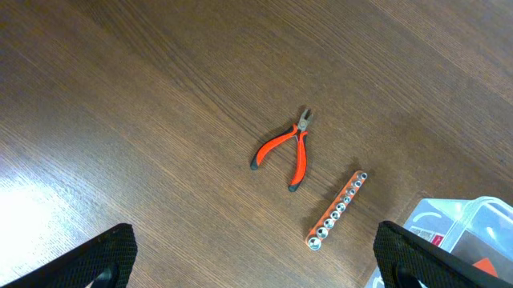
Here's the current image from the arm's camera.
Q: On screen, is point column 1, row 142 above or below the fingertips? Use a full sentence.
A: Point column 1, row 142 appears above the fingertips in the shot.
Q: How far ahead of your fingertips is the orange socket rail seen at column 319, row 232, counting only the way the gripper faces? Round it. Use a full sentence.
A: Looking down the gripper's axis, the fingertips are behind the orange socket rail seen at column 319, row 232 by 18 centimeters.
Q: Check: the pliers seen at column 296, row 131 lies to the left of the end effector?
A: No
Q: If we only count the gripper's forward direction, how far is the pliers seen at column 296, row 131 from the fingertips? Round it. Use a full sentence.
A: Along where the gripper points, the separation between its tips and the pliers seen at column 296, row 131 is 25 centimeters.
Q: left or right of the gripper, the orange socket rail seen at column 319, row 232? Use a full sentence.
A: From the hand's current position, the orange socket rail seen at column 319, row 232 is to the right.
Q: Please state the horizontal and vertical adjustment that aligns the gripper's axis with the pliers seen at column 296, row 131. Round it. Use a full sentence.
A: Aligning the claw with the pliers seen at column 296, row 131 in the gripper's frame takes 5 centimeters to the right and 7 centimeters down.
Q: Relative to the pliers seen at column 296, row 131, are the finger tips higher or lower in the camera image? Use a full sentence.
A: In the camera image, the finger tips appear lower than the pliers seen at column 296, row 131.
